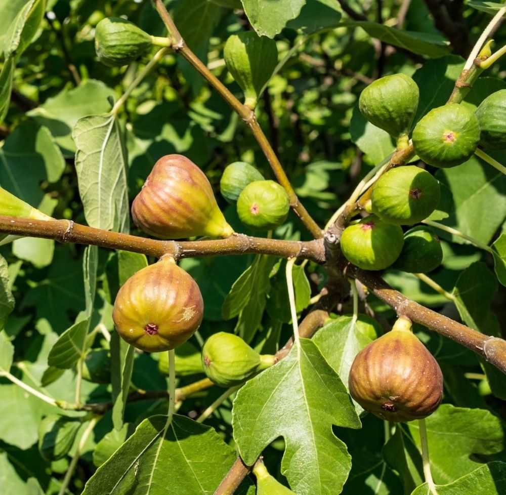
the fig fruit @ x=178, y=202 width (real): 5 centimeters.
